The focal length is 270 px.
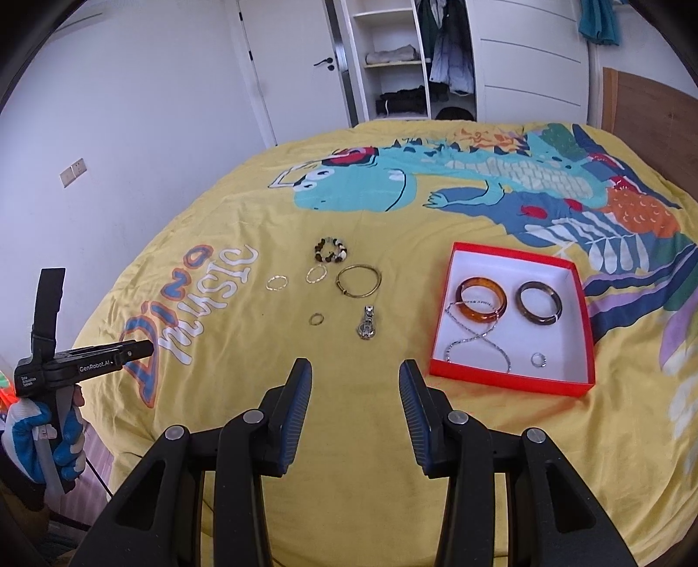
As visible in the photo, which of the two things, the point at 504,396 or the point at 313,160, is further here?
the point at 313,160

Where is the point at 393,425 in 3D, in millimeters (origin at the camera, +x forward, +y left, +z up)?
(262, -41, -135)

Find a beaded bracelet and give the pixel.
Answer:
(330, 251)

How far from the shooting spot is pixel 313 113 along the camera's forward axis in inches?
70.69

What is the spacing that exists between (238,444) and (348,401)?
0.24m

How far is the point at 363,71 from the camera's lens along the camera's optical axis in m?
1.16

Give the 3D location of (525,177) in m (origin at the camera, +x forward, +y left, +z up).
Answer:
(0.555, -0.451, 0.317)

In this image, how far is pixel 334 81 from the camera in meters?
1.51

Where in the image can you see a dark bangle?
[538,302]

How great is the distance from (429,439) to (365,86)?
5.671ft

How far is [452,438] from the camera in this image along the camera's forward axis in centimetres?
7.1

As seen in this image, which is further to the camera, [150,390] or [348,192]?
[348,192]

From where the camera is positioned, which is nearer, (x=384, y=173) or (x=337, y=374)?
(x=337, y=374)

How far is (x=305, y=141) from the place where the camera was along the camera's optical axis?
3.761ft

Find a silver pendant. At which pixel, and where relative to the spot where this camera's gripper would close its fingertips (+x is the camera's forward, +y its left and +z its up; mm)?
[367,325], offset (230, -15, -1)

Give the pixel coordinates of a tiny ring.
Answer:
[538,359]

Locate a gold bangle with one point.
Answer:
(359,280)

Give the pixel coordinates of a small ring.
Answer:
(316,318)

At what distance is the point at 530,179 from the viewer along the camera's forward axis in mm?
548

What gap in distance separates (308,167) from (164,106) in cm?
140.3

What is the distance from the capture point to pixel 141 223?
1203 millimetres

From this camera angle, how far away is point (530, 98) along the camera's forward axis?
0.95 metres

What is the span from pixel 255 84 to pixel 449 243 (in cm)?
245.2
